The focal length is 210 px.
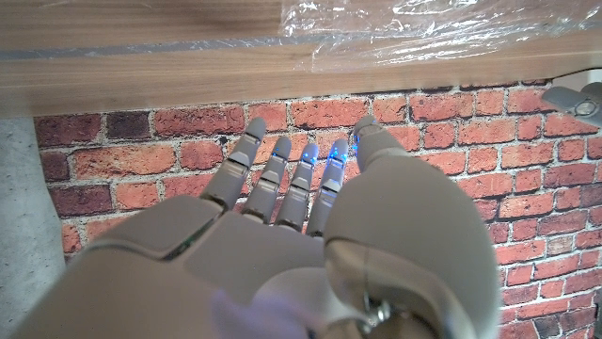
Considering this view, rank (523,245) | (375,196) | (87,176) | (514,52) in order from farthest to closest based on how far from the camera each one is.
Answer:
1. (523,245)
2. (87,176)
3. (514,52)
4. (375,196)

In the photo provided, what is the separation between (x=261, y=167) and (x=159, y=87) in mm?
228

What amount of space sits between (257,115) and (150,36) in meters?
0.28

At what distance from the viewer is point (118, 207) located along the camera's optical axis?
1.464 ft

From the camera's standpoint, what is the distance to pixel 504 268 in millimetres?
633

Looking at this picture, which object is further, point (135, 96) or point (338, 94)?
point (338, 94)

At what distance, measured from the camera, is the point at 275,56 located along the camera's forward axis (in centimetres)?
25.7

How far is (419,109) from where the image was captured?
1.733 ft

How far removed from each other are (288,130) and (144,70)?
0.28m

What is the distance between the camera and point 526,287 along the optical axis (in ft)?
2.16

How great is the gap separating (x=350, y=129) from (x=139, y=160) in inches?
18.54

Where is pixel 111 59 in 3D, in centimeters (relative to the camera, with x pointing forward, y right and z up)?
(22.6, -20.8, 11.6)

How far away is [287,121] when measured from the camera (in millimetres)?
484

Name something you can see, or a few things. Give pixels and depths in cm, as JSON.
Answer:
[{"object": "wrap", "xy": [423, 29], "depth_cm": 22.8}]

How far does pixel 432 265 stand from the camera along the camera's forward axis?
0.04 metres

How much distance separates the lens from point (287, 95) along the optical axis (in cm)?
44.9

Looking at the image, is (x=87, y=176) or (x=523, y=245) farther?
(x=523, y=245)

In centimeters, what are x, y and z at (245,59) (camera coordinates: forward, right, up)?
(25.9, -7.3, 13.4)
